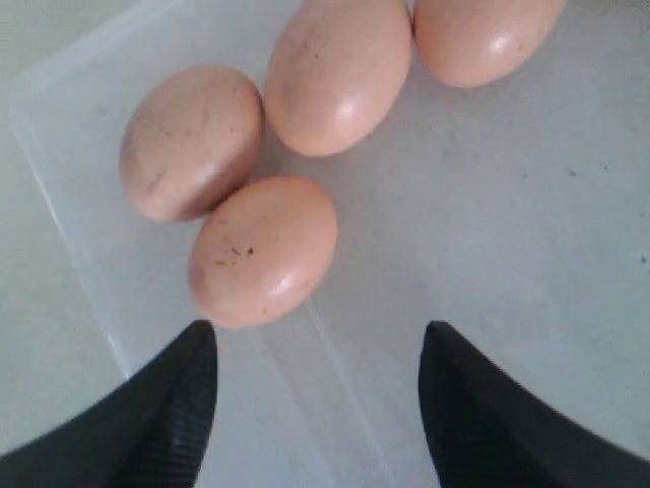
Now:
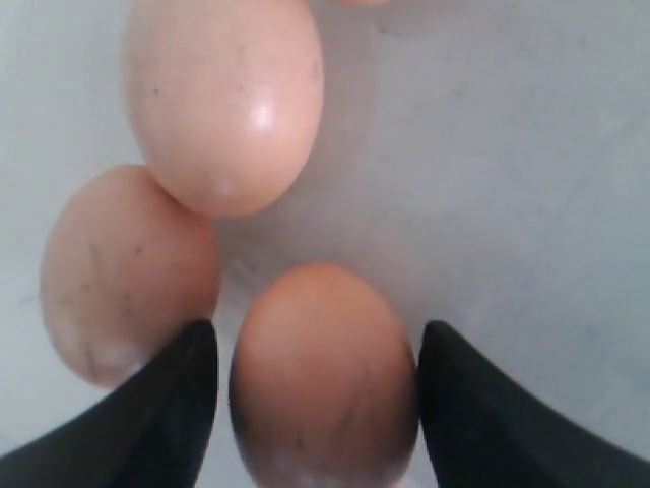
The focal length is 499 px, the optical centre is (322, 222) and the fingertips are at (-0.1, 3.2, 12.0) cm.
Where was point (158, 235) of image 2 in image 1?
[245, 129]
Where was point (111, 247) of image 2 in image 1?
[216, 117]
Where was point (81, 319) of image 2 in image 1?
[171, 150]
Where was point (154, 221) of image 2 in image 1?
[247, 119]
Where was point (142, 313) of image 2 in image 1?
[211, 169]
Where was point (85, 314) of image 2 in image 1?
[176, 148]
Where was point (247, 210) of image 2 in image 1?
[306, 152]
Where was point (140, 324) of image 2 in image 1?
[206, 175]
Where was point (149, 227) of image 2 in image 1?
[243, 120]
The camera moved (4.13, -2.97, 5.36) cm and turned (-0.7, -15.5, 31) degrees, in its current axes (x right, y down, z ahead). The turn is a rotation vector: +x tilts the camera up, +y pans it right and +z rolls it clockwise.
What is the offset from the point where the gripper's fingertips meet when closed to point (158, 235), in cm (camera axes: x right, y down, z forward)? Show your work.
Match in image 1: (245, 129)
Lens distortion: small
Corrected for the turn = (245, 129) rotated by (0.7, 15.5, -31) degrees = (336, 141)
Parallax in x = 336 - 158 = 178 px
Pixels from centre = 336 - 322 = 14 px
Depth = (focal length * move right - pixels from centre * move ahead) / parallax = (499 * 4.13 - 14 * 5.36) / 178 = (2060.87 - 75.04) / 178 = 1985.83 / 178 = 11.2 cm
Right of the camera = (x - centre x) * depth / focal length = (158 - 322) * 11.2 / 499 = -3.7 cm
Down from the camera = (y - centre y) * depth / focal length = (235 - 222) * 11.2 / 499 = 0.3 cm
Offset = (right, down, depth) - fingertips = (-3.7, 0.3, 11.2) - (-0.1, 3.2, 12.0) = (-3.6, -2.9, -0.8) cm
Would the fingertips close on that exact spot? no
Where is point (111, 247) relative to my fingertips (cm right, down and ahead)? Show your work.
Match in image 1: (216, 117)
Lens distortion: small
Corrected for the turn = (216, 117) rotated by (0.7, 15.5, -31) degrees = (307, 147)
Parallax in x = 307 - 111 = 196 px
Pixels from centre = 307 - 322 = -15 px
Depth = (focal length * move right - pixels from centre * move ahead) / parallax = (499 * 4.13 - (-15) * 5.36) / 196 = (2060.87 - (-80.4)) / 196 = 2141.27 / 196 = 10.9 cm
Right of the camera = (x - centre x) * depth / focal length = (111 - 322) * 10.9 / 499 = -4.6 cm
Down from the camera = (y - centre y) * depth / focal length = (247 - 222) * 10.9 / 499 = 0.5 cm
Offset = (right, down, depth) - fingertips = (-4.6, 0.5, 10.9) - (-0.1, 3.2, 12.0) = (-4.5, -2.7, -1.1) cm
Would the fingertips close on that exact spot? no
